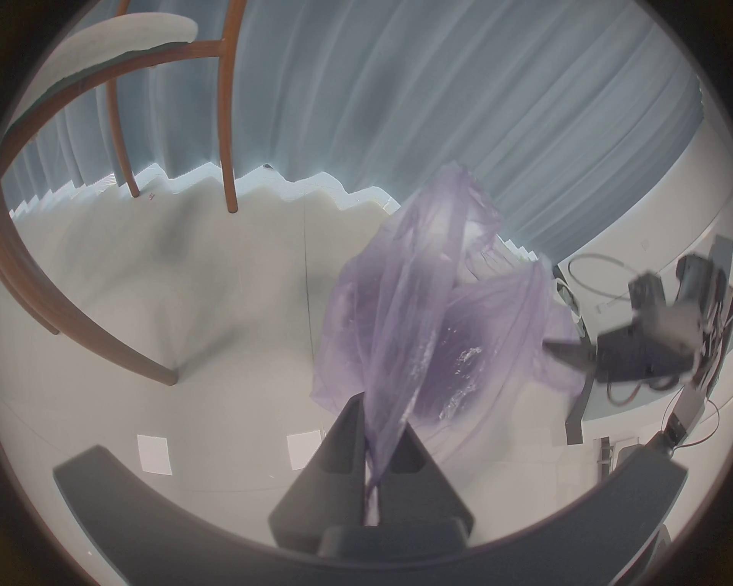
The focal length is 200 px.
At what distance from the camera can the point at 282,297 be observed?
410mm

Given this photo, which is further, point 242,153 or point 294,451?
point 242,153

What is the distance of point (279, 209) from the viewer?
518 mm

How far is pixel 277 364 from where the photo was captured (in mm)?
344

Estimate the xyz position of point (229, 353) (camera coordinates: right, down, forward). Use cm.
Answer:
(-25.3, 11.1, 31.4)

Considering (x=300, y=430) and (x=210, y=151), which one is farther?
(x=210, y=151)

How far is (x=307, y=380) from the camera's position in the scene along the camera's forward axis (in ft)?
1.16

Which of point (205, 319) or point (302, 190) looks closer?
point (205, 319)

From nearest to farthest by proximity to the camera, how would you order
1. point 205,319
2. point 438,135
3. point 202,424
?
point 202,424, point 205,319, point 438,135

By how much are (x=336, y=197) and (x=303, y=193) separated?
0.381ft

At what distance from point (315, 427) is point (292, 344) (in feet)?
0.55

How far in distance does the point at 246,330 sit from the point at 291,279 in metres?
0.15

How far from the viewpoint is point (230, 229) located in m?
0.43

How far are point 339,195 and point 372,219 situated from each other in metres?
0.15

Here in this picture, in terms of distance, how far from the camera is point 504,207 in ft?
2.69

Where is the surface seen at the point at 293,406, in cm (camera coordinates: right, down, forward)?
(-13.2, 20.6, 32.0)

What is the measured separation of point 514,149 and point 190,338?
1137mm

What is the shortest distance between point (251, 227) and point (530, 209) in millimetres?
1278

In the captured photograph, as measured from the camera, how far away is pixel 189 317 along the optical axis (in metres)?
0.30

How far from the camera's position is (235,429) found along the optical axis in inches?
10.26

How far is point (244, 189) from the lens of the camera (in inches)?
19.73

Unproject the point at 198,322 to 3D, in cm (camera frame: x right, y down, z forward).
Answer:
(-32.3, 5.6, 31.0)

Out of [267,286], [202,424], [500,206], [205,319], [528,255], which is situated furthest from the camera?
[528,255]
